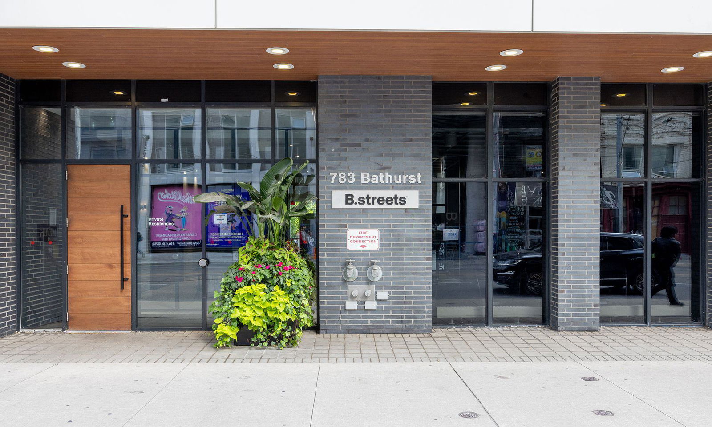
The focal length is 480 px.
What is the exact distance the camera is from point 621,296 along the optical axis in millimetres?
7758

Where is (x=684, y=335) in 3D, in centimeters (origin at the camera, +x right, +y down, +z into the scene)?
(485, 180, 712)

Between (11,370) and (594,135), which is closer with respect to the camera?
(11,370)

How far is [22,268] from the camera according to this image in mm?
7254

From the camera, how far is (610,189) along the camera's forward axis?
770 cm

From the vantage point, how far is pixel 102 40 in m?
5.55

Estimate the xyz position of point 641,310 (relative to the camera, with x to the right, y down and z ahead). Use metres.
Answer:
(4.59, 1.56, 7.75)

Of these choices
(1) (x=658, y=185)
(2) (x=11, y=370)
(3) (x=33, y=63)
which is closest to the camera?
(2) (x=11, y=370)

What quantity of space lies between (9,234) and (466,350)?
6.73 m

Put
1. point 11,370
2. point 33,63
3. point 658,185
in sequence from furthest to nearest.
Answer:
point 658,185
point 33,63
point 11,370

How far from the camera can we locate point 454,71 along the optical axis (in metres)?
6.93

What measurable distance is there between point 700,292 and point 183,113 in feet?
28.2

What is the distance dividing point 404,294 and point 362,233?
1095 millimetres

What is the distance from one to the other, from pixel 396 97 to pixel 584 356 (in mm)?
4290

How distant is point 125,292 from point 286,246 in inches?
103

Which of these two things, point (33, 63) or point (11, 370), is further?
point (33, 63)

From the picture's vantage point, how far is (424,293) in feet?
23.3

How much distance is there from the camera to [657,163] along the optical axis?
7770 mm

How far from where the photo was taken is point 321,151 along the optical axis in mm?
7020

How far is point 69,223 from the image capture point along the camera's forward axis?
286 inches

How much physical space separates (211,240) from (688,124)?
779cm

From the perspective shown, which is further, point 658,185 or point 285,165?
point 658,185

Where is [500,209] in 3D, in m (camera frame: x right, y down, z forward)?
(2.27, -0.07, 7.57)
